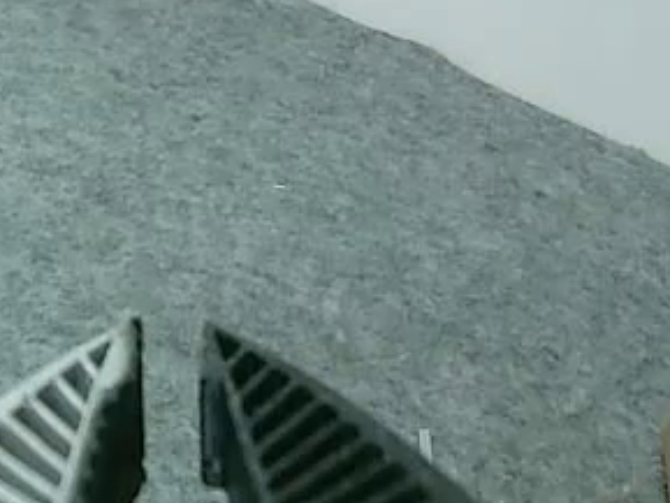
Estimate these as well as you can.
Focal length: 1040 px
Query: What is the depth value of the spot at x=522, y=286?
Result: 39.4 centimetres
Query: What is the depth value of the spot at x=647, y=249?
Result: 43.7 centimetres
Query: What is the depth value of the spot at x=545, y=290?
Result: 39.6 centimetres
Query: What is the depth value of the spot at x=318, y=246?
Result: 37.4 centimetres
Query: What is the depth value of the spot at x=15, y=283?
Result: 31.9 centimetres
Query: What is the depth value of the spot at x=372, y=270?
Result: 37.5 centimetres
